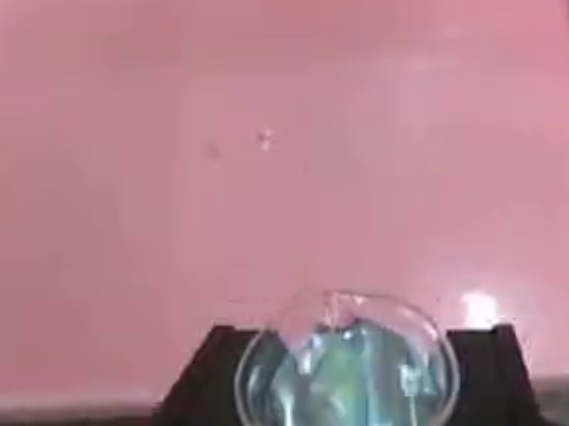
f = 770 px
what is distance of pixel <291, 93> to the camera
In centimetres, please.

35 cm

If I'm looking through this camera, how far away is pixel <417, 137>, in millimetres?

332 mm

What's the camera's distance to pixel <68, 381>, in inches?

13 in

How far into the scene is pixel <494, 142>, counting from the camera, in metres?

0.33 m

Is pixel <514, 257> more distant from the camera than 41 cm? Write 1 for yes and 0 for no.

0

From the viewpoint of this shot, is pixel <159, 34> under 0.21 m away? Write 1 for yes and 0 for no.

0

